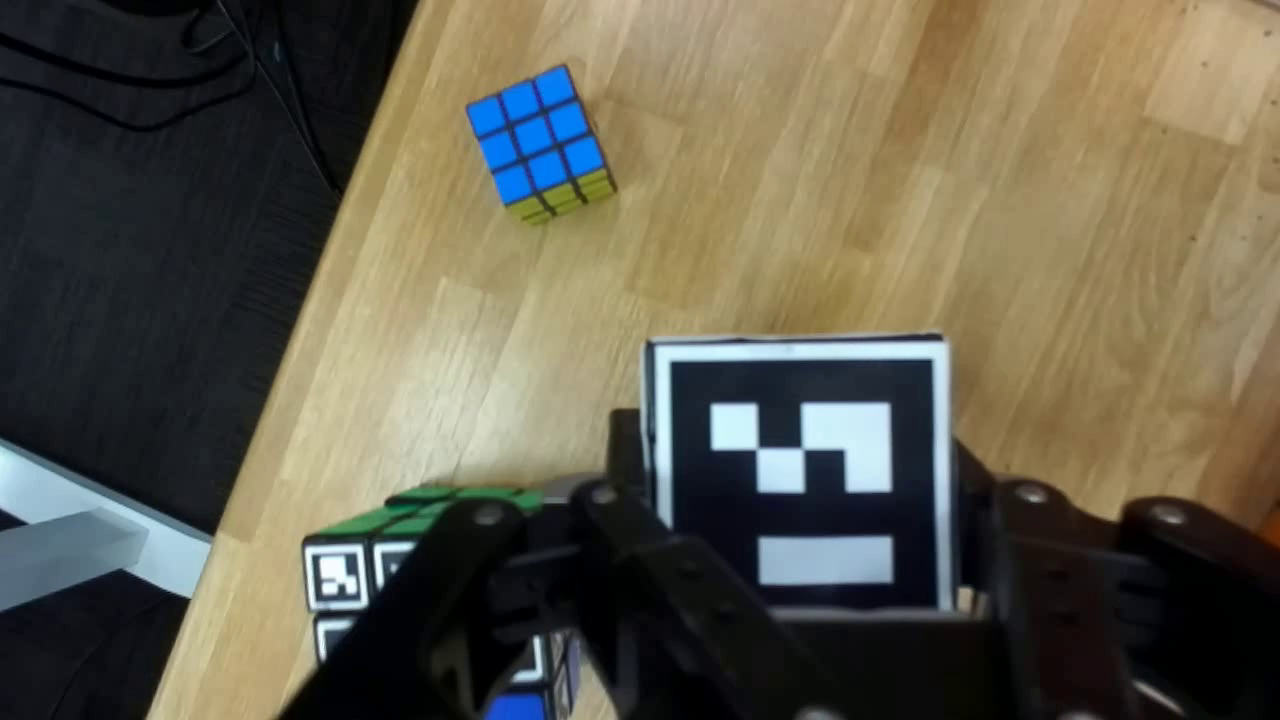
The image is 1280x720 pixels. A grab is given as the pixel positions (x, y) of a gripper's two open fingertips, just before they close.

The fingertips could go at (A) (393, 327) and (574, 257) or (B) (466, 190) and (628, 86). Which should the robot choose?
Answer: B

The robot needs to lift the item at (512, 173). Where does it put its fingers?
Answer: [[474, 193], [638, 121]]

